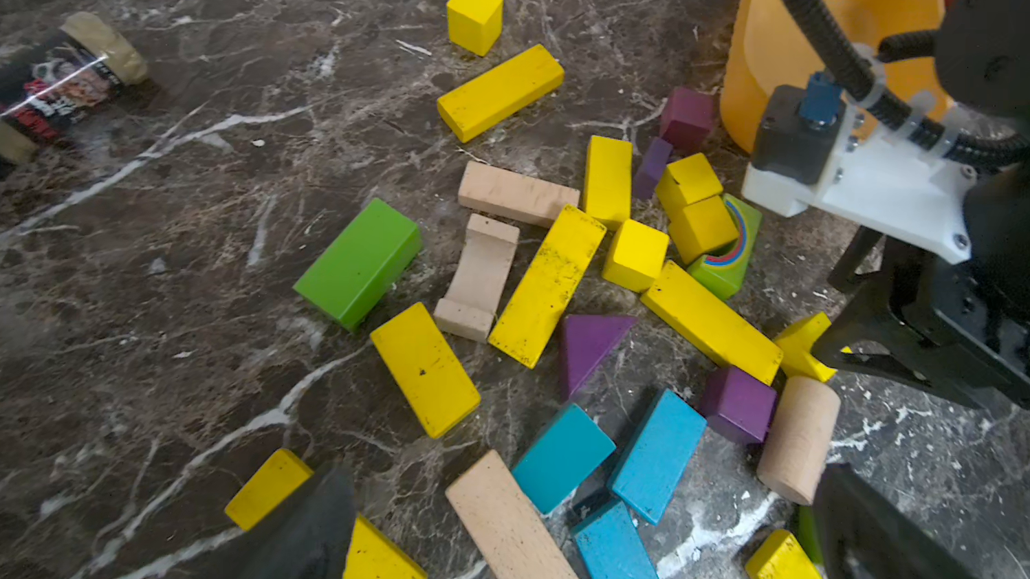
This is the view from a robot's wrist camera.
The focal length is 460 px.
Input: real length of the yellow building block at pixel (547,286)?
a. 22 millimeters
b. 89 millimeters
c. 45 millimeters
Output: b. 89 millimeters
Input: teleop here, will the yellow building block at pixel (547,286) fit between the pads at 70 millimeters open?
a. Yes
b. No
Output: a. Yes
Input: what depth is the table at pixel (145,279) at
a. 171 millimeters
b. 245 millimeters
Output: b. 245 millimeters
